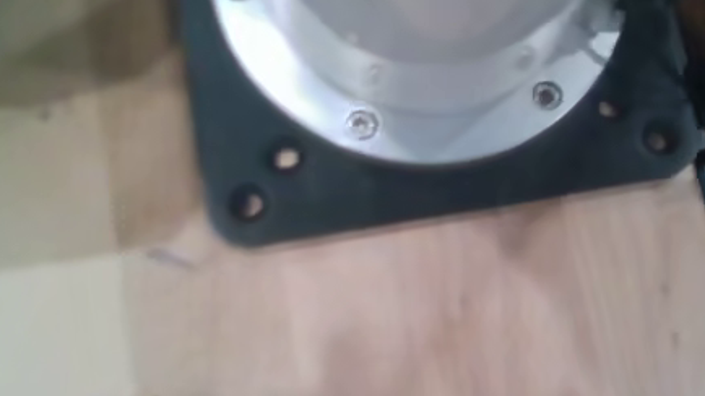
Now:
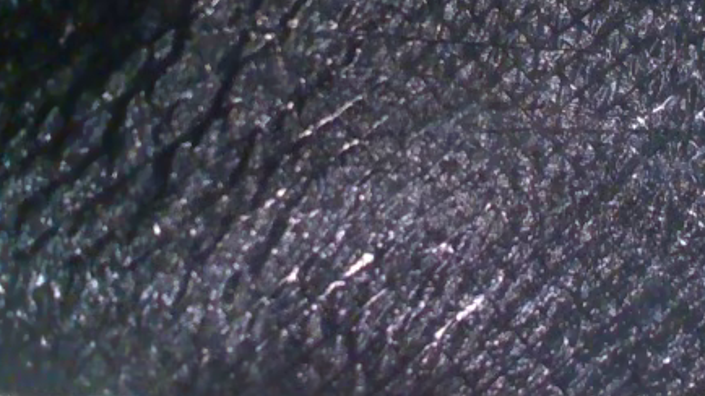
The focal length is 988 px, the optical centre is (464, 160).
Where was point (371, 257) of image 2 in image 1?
out of view
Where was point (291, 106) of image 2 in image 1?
out of view
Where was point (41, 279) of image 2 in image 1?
out of view
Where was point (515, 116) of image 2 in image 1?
out of view
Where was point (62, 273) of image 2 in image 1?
out of view
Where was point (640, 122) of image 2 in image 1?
out of view
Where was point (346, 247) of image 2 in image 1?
out of view
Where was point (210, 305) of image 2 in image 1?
out of view
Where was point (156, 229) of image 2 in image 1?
out of view
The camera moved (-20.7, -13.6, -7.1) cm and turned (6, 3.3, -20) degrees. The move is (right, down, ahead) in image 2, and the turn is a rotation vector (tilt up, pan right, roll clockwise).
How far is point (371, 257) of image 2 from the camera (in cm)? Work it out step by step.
Same point in image 1: out of view, so can't triangulate
Estimated depth ≈ 24.5 cm
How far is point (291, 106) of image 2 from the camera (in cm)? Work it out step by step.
Same point in image 1: out of view, so can't triangulate
Estimated depth ≈ 25.4 cm
